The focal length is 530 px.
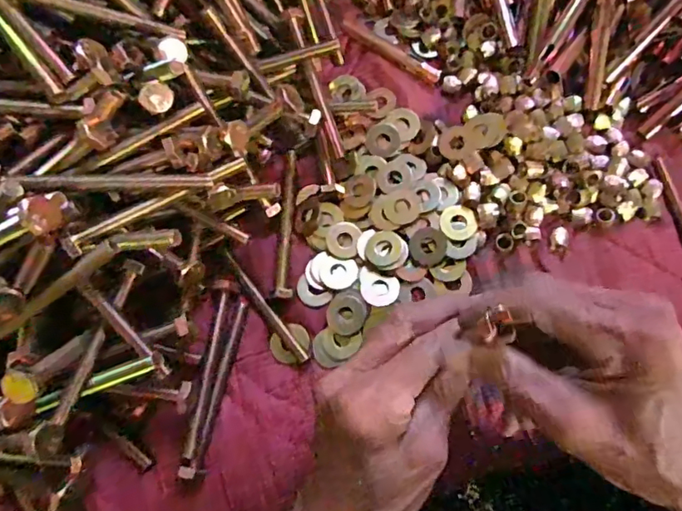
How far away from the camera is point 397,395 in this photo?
0.249 m

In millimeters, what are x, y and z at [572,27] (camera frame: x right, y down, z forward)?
(159, -157, 348)

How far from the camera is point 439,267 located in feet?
1.114

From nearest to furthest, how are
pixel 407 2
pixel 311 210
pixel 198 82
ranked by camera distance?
pixel 198 82
pixel 311 210
pixel 407 2

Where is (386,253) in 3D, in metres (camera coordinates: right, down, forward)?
(0.030, -0.002, 0.340)

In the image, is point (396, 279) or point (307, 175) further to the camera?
point (307, 175)

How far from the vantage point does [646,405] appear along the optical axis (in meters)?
0.207

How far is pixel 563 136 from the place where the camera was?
344 mm

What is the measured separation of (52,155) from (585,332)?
11.26 inches

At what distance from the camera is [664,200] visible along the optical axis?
0.339 m

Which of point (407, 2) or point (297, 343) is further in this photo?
point (407, 2)

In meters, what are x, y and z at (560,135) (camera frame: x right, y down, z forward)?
(0.147, -0.080, 0.340)

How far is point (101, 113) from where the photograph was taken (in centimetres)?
28.3

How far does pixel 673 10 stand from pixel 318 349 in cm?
32.8

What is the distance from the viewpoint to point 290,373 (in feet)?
1.099

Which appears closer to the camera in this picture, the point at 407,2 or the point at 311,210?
the point at 311,210

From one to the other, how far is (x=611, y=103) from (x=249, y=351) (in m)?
0.299

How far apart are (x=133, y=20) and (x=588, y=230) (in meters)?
0.309

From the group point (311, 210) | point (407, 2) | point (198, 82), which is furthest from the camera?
point (407, 2)

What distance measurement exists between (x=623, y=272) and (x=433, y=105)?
0.564 feet

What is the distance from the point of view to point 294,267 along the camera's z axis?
0.352 m

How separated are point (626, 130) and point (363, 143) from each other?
0.187 metres

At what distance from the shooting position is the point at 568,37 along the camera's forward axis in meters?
0.348
